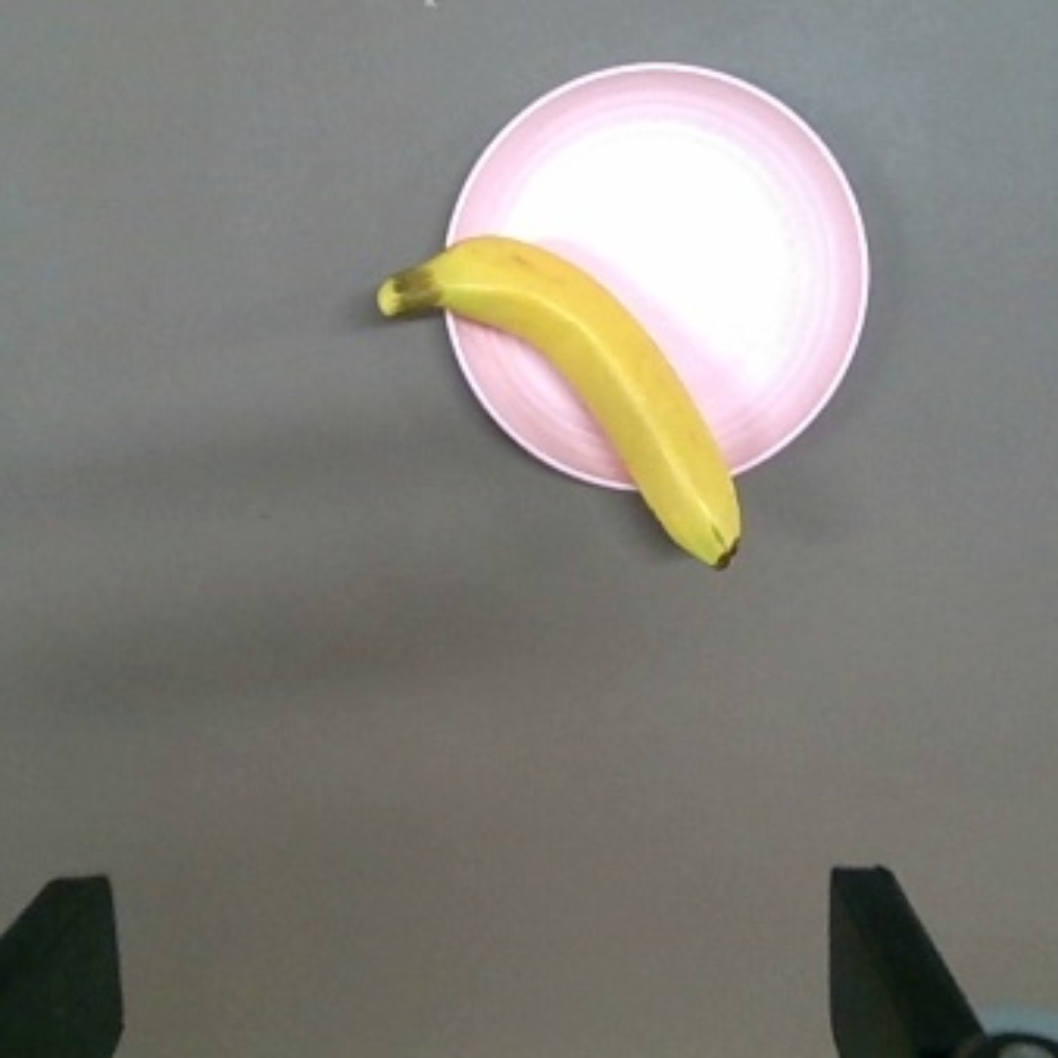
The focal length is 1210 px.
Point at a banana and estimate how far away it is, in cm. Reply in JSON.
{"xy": [516, 288], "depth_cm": 54.2}
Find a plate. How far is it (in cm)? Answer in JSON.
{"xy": [666, 179], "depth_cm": 56.5}
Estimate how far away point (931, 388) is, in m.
0.59
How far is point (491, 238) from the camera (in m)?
0.56
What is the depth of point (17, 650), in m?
0.62
